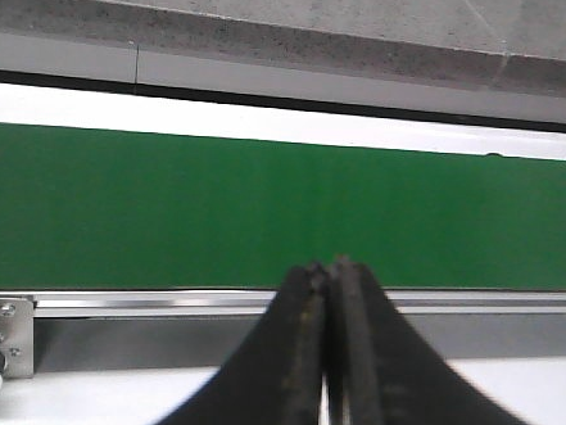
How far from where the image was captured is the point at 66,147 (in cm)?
43.8

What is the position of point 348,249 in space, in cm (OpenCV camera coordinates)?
(4.2, 2.4, 40.9)

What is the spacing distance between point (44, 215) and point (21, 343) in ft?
0.241

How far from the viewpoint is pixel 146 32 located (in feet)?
1.904

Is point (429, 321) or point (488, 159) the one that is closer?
point (429, 321)

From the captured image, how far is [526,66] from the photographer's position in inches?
25.52

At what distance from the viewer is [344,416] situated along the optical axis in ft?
0.306

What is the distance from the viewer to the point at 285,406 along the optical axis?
72 mm

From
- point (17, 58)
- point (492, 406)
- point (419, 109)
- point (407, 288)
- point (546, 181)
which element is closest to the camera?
point (492, 406)

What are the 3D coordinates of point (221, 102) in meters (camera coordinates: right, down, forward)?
(-0.064, -0.114, 0.650)

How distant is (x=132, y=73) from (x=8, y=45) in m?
0.110

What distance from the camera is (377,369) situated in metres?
0.080

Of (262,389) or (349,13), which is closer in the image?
(262,389)

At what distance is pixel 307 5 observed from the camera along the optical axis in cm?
63.5

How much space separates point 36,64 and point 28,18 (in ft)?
0.173

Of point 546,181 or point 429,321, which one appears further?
point 546,181

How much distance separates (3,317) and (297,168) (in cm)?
21.3

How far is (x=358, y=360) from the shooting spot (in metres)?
0.085

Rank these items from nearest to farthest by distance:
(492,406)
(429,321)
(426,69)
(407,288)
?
(492,406) < (407,288) < (429,321) < (426,69)

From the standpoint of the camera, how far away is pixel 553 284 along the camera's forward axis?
414 millimetres

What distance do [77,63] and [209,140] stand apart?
21.3cm

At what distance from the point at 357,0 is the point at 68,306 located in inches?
18.56

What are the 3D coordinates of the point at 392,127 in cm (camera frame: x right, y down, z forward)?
(11.7, -9.0, 66.3)
